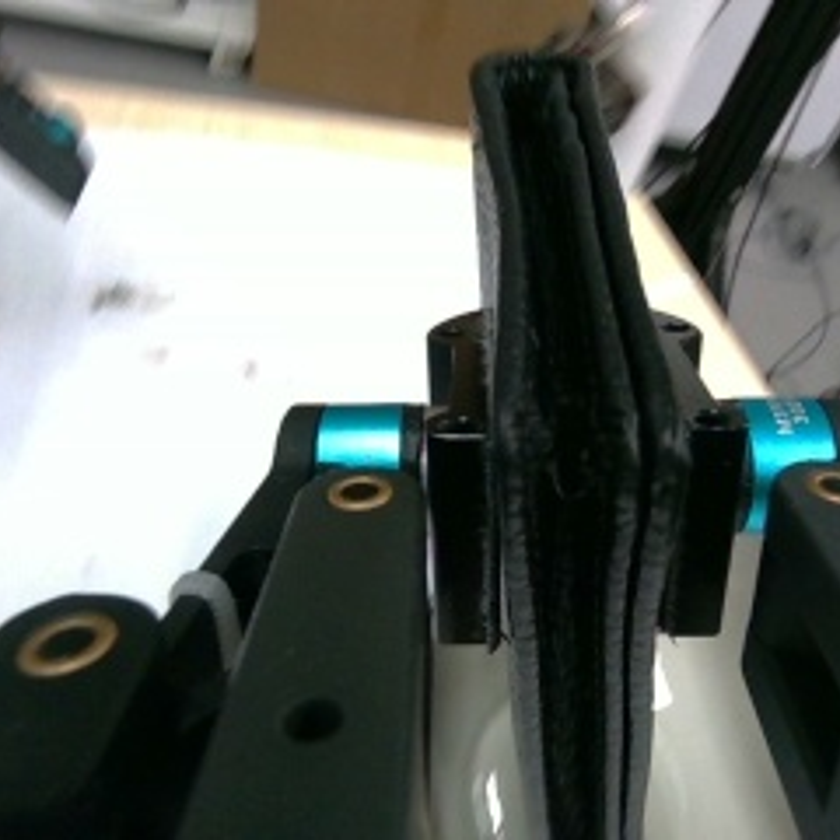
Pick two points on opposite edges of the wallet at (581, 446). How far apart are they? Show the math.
True span ≈ 1.9 cm
Edge pixels: (486, 449), (682, 444)
Span in the image = √((682 − 486)² + (449 − 444)²) = 196 px
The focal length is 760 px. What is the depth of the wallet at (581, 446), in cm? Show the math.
Depth = focal length × true span / span in the image = 760 × 1.9 / 196 = 7.4 cm
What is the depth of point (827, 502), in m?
0.074
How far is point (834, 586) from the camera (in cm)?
6.4
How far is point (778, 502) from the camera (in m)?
0.077
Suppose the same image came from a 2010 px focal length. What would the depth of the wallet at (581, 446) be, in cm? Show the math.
Depth = focal length × true span / span in the image = 2010 × 1.9 / 196 = 19.5 cm
